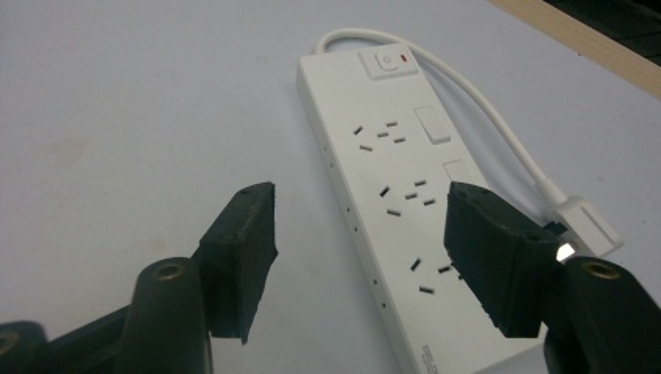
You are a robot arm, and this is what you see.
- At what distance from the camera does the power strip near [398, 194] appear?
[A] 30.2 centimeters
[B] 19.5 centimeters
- [B]
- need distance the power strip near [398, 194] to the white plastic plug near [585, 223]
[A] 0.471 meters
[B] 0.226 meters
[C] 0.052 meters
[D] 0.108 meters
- [D]
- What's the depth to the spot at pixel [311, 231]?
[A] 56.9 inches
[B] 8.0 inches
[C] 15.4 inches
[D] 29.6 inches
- [B]
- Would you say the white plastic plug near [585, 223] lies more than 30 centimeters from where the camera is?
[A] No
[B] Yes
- [A]
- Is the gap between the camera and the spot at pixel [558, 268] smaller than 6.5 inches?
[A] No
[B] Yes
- [B]
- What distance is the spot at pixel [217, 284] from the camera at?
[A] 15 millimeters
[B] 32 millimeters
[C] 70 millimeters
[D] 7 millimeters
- [C]
